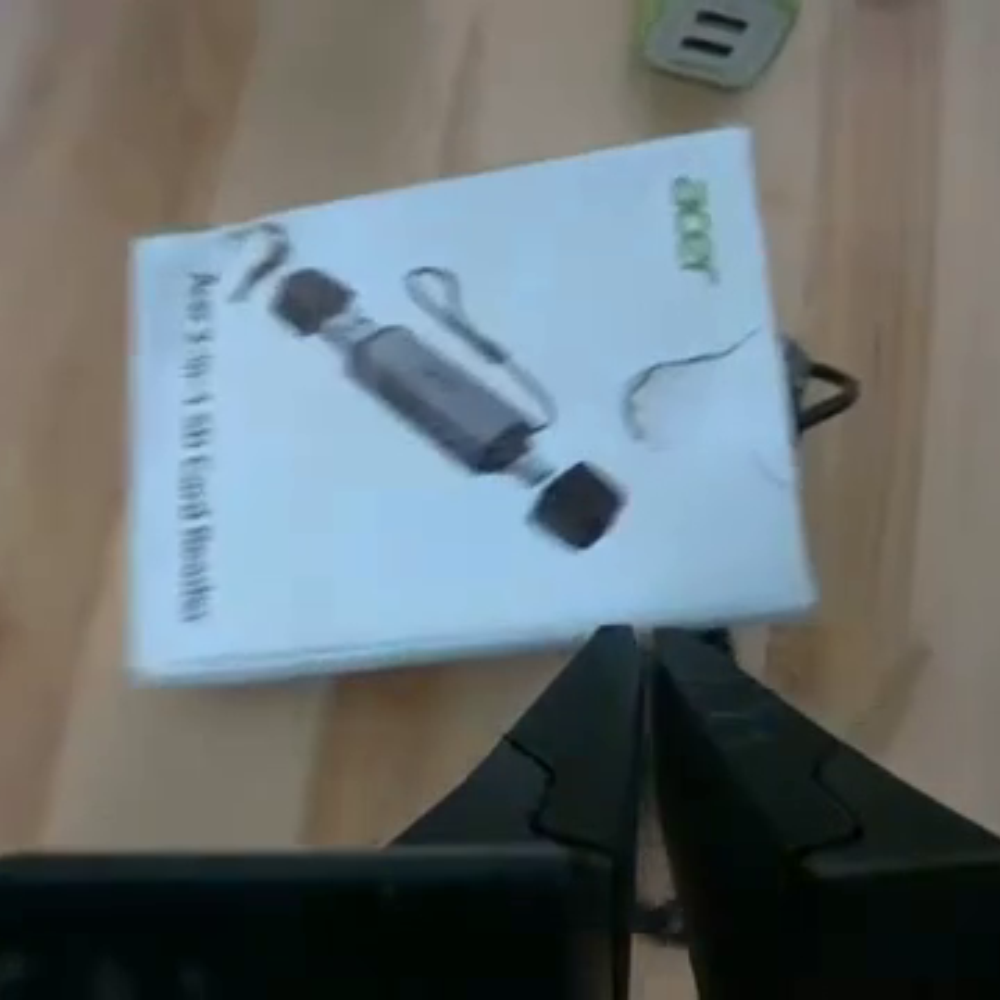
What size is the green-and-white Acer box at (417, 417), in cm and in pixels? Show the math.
Real size ~ 12.0 cm
Edge pixels: (130, 456), (786, 369)
Apparent size = sqrt((786 - 130)**2 + (456 - 369)**2) = 662 px
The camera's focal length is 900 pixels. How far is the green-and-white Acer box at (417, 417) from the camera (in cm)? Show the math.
Distance from the camera = focal length * real size / apparent size = 900 * 12.0 / 662 = 16.3 cm
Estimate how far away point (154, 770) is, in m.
0.17
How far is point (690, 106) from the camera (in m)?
0.22
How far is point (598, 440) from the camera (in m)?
0.15
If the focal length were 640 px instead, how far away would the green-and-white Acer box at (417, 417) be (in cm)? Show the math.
Distance from the camera = focal length * real size / apparent size = 640 * 12.0 / 662 = 11.6 cm
